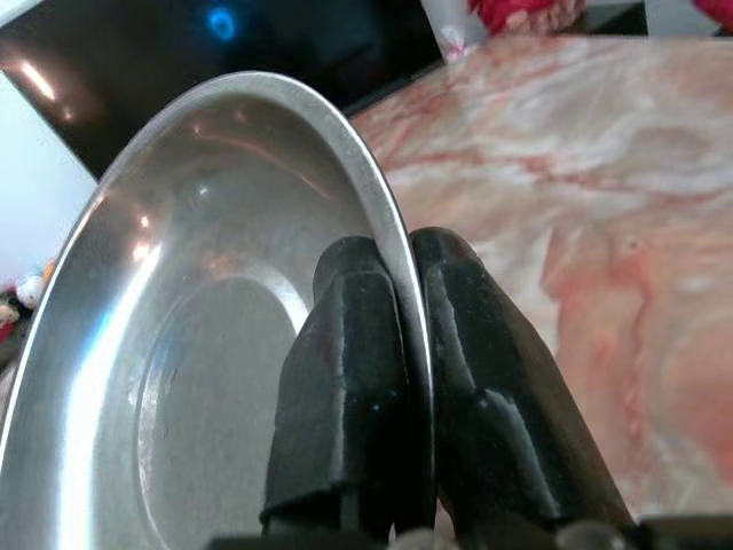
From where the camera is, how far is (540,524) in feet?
0.179

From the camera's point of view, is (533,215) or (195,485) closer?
(195,485)

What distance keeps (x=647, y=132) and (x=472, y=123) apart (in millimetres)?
202

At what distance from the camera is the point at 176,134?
15.6 centimetres

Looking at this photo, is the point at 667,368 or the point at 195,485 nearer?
the point at 195,485

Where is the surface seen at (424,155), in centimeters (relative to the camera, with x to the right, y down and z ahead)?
(6.2, -11.8, 48.2)

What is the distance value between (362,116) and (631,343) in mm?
624

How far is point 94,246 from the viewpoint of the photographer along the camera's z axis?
0.600 feet

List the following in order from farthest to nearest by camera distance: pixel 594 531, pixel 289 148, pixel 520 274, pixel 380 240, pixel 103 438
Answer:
pixel 520 274, pixel 103 438, pixel 289 148, pixel 380 240, pixel 594 531

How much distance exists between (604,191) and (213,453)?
10.13 inches

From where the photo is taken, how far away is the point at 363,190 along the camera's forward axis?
3.35 inches

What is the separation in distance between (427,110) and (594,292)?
44.8cm

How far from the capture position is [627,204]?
0.849 feet

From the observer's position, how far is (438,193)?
39.3 cm

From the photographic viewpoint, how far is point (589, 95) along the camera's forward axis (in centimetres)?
38.9

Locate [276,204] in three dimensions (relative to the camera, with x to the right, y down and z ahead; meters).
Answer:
(-0.027, -0.020, 0.141)

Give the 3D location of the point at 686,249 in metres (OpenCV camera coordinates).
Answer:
(0.151, -0.009, 0.215)

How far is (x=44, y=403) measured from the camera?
0.176 meters

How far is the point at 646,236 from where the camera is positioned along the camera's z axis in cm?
23.4

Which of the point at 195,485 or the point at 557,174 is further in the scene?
the point at 557,174

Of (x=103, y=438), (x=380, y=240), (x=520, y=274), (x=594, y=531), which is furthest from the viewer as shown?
(x=520, y=274)

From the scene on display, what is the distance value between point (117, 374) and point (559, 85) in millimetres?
437

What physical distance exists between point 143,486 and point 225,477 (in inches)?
1.87
